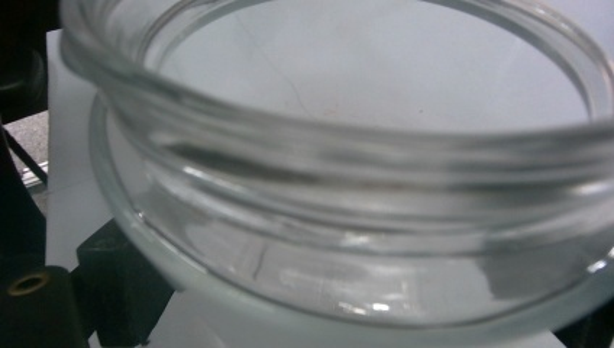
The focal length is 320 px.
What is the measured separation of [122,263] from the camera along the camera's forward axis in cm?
5.7

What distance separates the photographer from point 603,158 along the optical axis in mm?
241

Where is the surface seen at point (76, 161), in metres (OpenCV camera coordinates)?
(-0.174, -0.009, 0.236)

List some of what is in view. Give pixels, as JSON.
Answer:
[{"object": "clear glossy glass jar", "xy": [348, 218]}]

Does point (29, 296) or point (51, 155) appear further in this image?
point (51, 155)

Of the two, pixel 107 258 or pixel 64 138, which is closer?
pixel 107 258

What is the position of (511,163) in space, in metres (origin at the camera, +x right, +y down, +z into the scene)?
(0.157, -0.008, 0.239)

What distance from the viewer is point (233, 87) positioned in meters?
0.285

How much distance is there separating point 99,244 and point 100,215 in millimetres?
179

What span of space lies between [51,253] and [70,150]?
0.300 feet

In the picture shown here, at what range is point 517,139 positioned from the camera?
9.80 inches

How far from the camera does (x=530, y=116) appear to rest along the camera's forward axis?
268 millimetres

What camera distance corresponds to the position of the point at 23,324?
4.4 cm

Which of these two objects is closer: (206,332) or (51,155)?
(206,332)

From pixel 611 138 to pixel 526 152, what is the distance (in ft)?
0.240

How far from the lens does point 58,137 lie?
25.4cm

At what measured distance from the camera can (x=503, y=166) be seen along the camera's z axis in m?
0.238
